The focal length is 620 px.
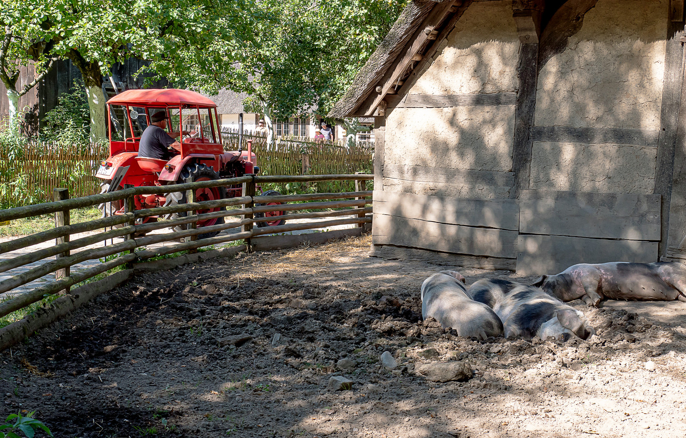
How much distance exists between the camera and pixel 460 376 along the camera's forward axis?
4492 mm

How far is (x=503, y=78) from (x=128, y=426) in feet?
21.1

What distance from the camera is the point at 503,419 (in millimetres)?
3904

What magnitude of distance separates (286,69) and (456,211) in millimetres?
14460

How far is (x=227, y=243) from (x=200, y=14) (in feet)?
24.8

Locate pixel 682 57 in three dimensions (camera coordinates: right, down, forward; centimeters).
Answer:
(377, -179, 695)

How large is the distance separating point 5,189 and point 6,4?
4.19 m

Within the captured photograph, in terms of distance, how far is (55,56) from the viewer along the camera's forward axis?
1799 centimetres

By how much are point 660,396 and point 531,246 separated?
3.89 meters

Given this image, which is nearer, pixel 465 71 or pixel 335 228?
pixel 465 71

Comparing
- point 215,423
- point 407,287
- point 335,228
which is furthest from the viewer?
point 335,228

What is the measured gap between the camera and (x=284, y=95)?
21827mm

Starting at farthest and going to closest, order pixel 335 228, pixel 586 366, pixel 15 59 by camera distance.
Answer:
pixel 15 59
pixel 335 228
pixel 586 366

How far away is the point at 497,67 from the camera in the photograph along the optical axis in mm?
8197

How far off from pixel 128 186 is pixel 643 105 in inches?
299

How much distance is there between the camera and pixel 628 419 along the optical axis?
390 cm

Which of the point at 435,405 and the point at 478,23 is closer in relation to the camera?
the point at 435,405

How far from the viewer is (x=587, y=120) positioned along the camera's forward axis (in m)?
7.64

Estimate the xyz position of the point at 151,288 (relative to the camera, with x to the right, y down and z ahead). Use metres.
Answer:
(-2.13, 0.78, 6.85)

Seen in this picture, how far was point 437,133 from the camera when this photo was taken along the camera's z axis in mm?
8755

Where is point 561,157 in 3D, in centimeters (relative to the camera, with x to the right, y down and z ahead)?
(274, -77, 782)

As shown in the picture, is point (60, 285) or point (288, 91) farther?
point (288, 91)

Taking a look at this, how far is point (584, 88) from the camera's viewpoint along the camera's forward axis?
301 inches
